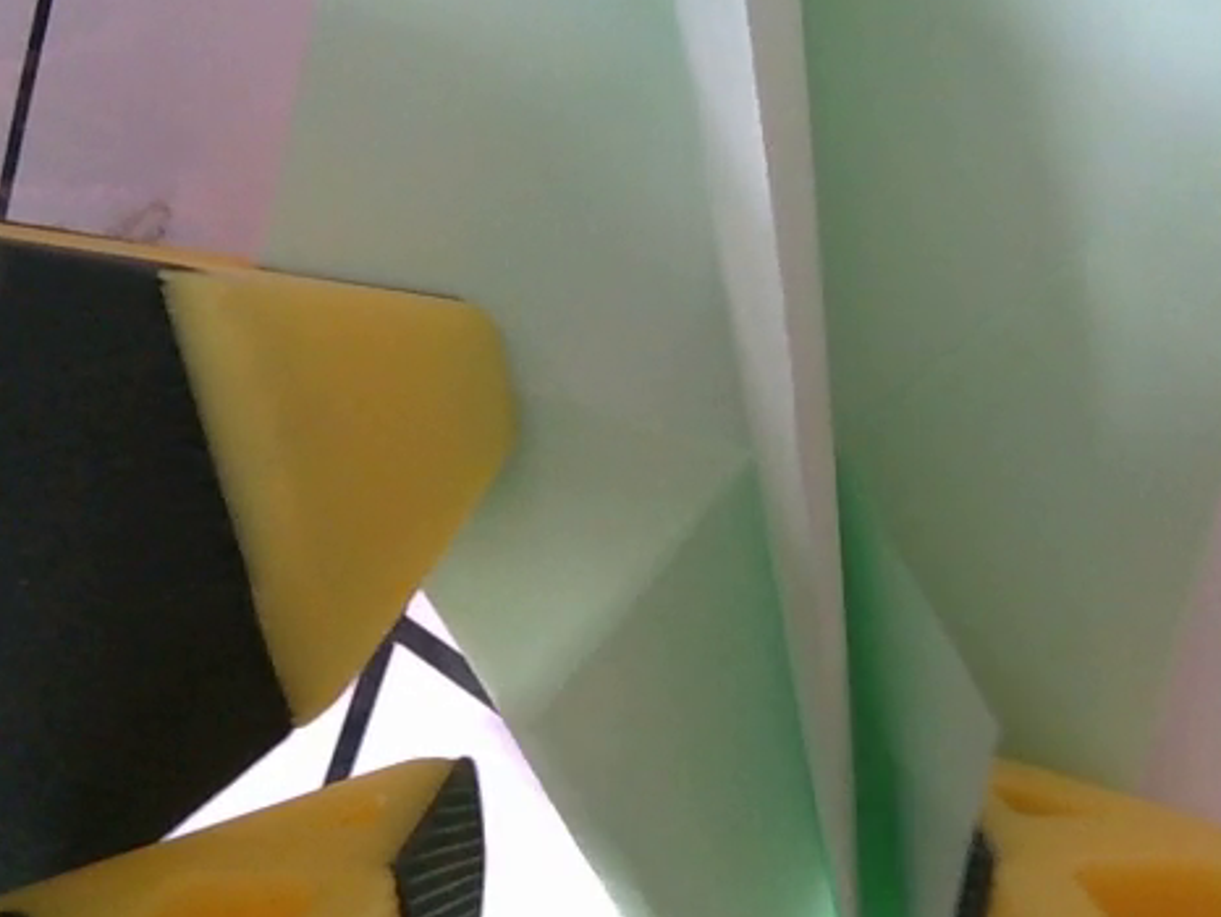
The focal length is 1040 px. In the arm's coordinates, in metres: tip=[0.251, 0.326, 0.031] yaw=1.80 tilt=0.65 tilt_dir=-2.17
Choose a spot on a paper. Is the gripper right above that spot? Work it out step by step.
Paper: at (1062, 179)
Going straight down, the gripper lands at: (770, 748)
Error right in the image: about 0.031 m
Error up in the image: about 0.055 m
Image right, in the arm's axes = (cos(yaw), sin(yaw)) = (cos(1.80), sin(1.80)) = (-0.227, 0.974)
Image up, in the arm's axes = (-sin(yaw), cos(yaw)) = (-0.974, -0.227)
Move = error right * image right + error up * image up = 0.031 * (-0.227, 0.974) + 0.055 * (-0.974, -0.227) = (-0.061, 0.018) m
Goal = tip + move = (0.251, 0.326) + (-0.061, 0.018) = (0.190, 0.344) m
Length of the move = sqrt((-0.061)^2 + 0.018^2) = 0.064 m
Lined up (within 0.02 m)? 0.064 >= 0.02, so no
